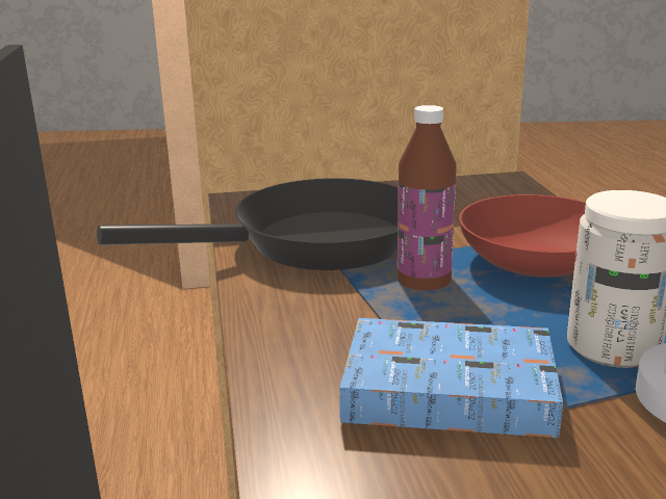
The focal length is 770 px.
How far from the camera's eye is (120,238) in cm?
85.6

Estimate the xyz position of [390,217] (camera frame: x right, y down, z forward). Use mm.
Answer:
(78, -43, 1043)

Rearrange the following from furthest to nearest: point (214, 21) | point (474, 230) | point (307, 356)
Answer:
point (214, 21) → point (474, 230) → point (307, 356)

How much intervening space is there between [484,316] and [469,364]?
156mm

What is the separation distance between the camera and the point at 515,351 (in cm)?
66.7

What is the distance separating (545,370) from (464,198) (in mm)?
543

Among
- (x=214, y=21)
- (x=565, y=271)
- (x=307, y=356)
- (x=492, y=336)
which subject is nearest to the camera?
(x=492, y=336)

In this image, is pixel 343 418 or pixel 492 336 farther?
pixel 492 336

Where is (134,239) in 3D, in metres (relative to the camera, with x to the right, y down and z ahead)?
(-0.220, -0.011, 0.864)

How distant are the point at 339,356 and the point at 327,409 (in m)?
0.088

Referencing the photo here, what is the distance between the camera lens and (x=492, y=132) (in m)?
1.288

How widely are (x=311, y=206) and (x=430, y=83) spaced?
318 mm

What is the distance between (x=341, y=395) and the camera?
0.624 metres

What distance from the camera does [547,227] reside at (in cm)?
97.6

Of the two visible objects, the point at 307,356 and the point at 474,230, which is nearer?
the point at 307,356

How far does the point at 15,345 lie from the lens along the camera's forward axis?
2.944ft

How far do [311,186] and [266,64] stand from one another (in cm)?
22.7

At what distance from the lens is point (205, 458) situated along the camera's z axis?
1633 mm

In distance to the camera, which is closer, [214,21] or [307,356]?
[307,356]

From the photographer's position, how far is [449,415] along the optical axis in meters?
0.615

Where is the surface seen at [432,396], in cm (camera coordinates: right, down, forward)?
(7.9, 11.7, 61.1)

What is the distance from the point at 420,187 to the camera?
2.664 feet

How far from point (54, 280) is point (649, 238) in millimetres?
847
